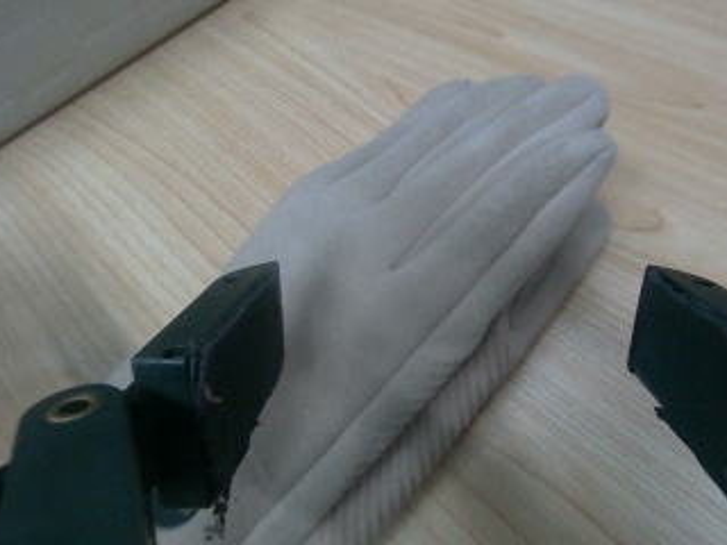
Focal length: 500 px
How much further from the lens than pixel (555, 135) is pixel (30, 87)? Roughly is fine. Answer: 12 centimeters
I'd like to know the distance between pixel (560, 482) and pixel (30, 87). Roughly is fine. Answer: 29 centimeters
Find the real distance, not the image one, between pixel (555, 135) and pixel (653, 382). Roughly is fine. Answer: 8 centimeters
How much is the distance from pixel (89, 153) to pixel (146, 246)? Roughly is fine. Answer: 8 centimeters
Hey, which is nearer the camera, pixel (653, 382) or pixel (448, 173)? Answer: Pixel (653, 382)
